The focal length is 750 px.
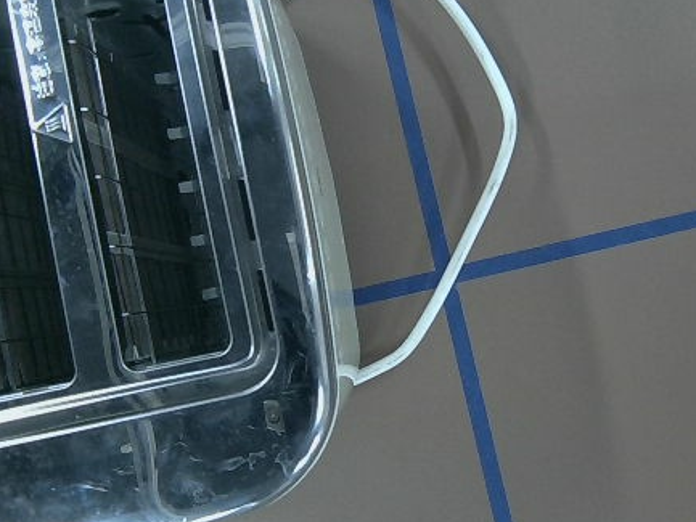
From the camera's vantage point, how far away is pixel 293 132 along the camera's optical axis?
0.854 feet

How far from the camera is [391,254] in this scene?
1.459 feet

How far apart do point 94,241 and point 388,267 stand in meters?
0.209

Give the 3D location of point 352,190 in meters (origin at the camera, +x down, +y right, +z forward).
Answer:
(-0.042, 0.003, 0.448)

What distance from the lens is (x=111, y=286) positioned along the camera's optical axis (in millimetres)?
272

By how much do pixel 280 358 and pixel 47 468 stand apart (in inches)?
3.45

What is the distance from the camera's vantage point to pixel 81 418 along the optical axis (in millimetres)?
265

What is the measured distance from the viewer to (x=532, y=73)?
441 millimetres

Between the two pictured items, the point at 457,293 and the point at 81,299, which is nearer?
the point at 81,299

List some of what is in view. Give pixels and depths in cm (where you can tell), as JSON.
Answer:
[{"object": "chrome toaster", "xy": [87, 228], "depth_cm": 26.9}, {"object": "white cable", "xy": [507, 130]}]

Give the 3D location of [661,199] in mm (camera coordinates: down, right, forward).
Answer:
(-37, 187, 432)

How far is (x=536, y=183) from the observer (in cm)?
43.9

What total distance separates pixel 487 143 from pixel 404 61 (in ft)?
0.231

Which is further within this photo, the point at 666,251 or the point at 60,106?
the point at 666,251

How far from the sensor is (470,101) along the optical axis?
444mm

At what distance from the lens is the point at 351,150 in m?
0.449

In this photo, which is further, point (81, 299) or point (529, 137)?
point (529, 137)

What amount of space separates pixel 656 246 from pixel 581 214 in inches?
1.92
